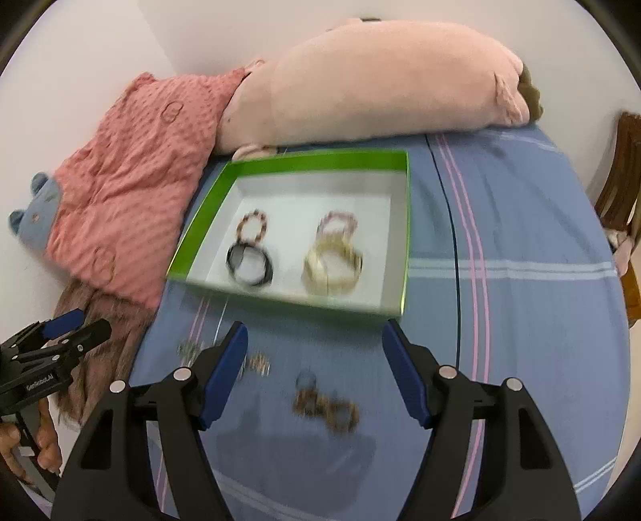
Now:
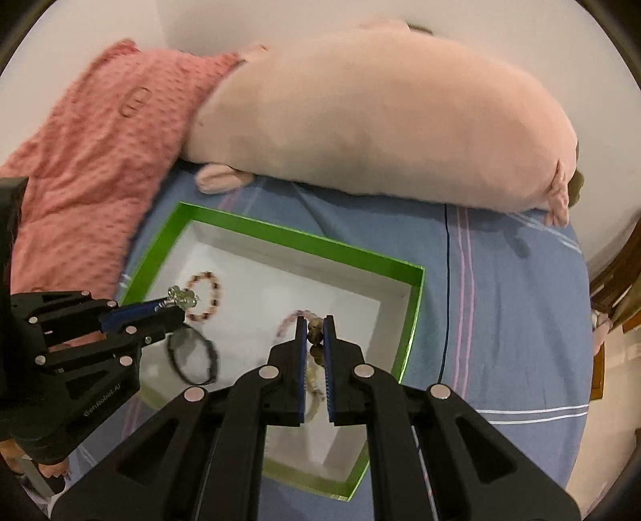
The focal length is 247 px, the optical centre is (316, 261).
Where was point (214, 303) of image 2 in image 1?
[263, 228]
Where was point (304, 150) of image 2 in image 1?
[310, 115]
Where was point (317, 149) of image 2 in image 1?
[319, 112]
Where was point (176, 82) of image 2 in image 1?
[202, 94]
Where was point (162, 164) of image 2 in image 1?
[203, 153]
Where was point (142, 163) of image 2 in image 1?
[188, 153]
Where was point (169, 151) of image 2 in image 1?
[208, 143]
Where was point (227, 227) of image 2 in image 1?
[267, 171]
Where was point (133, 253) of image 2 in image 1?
[187, 221]
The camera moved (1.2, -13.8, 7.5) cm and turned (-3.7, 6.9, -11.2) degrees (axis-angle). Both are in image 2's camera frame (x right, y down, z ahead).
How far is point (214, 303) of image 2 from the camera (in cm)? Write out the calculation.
Match in image 1: (263, 228)
Lens distortion: too large to triangulate
Estimated depth ≈ 26.8 cm
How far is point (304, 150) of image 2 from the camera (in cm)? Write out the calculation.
Match in image 1: (310, 115)
Lens distortion: too large to triangulate
Estimated depth ≈ 27.2 cm
